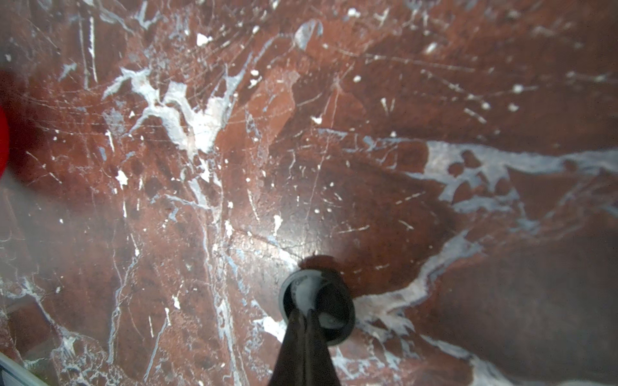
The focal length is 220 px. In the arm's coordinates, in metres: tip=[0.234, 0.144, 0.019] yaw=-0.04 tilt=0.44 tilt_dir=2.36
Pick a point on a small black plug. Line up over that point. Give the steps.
Small black plug: at (337, 300)
Spot straight below the gripper: (310, 303)
Gap right in the picture ~ 0.012 m
Gap up in the picture ~ 0.003 m
Picture right, in the arm's axes = (cos(yaw), sin(yaw)) = (cos(-0.04), sin(-0.04)) = (0.999, -0.040)
Picture up, in the arm's axes = (-sin(yaw), cos(yaw)) = (0.040, 0.999)
Move = gap right * picture right + gap up * picture up = 0.012 * (0.999, -0.040) + 0.003 * (0.040, 0.999) = (0.012, 0.003) m
Goal = tip + move = (0.234, 0.144) + (0.012, 0.003) = (0.246, 0.147) m
Distance to move = sqrt(0.012**2 + 0.003**2) = 0.012 m
Lined up before the move (within 0.02 m)? 0.012 < 0.02, so yes
